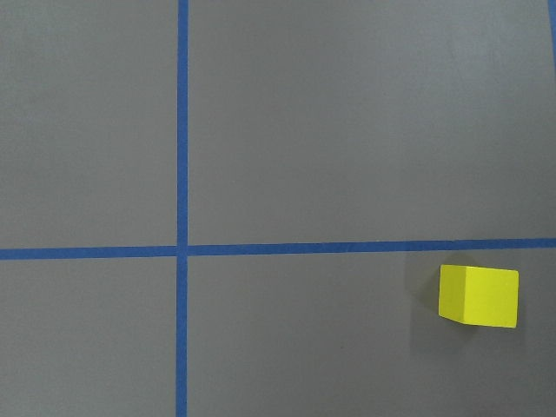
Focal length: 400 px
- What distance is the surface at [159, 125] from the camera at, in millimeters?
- 393 millimeters
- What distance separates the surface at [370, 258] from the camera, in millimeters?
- 399 millimeters
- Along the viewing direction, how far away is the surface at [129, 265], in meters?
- 0.380 meters
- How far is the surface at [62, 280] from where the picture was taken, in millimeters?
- 374 millimeters
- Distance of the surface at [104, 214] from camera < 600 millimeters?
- Yes
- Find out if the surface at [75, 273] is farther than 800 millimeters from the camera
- No
